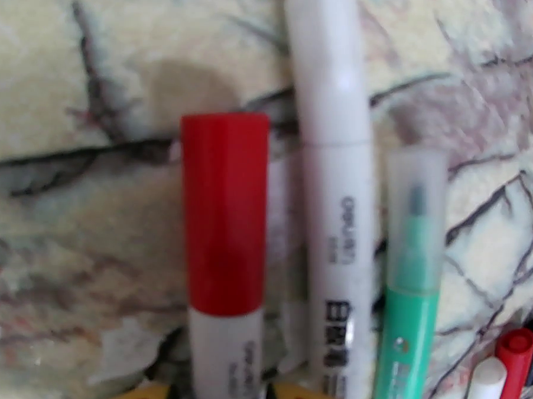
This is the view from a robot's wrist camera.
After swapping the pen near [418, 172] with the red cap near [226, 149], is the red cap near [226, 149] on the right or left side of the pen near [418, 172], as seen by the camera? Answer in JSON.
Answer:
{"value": "right"}
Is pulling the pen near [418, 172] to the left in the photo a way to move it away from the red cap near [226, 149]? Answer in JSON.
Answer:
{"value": "no"}
